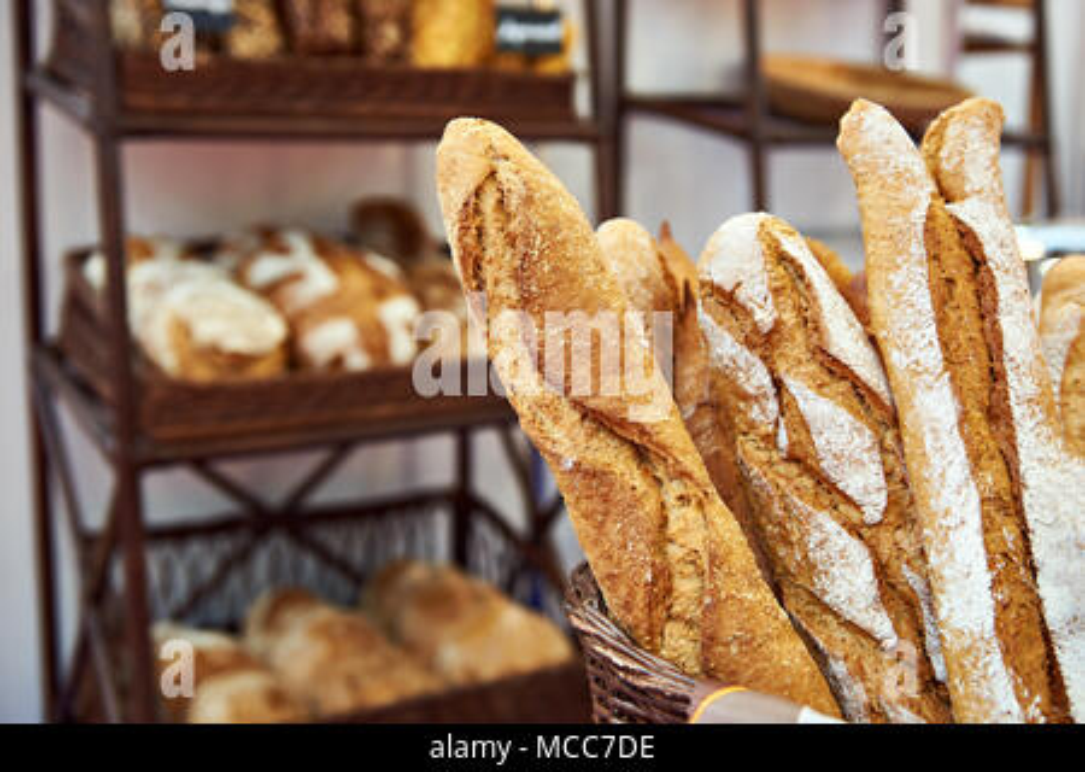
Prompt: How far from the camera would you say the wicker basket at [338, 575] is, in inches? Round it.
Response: 77 inches

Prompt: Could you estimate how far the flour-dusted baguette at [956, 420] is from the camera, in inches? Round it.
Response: 38 inches

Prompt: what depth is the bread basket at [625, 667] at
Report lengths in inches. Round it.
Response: 36 inches

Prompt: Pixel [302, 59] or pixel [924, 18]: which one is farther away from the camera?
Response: Pixel [924, 18]

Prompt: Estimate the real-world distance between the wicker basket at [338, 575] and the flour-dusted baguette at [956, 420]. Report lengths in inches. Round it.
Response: 43 inches

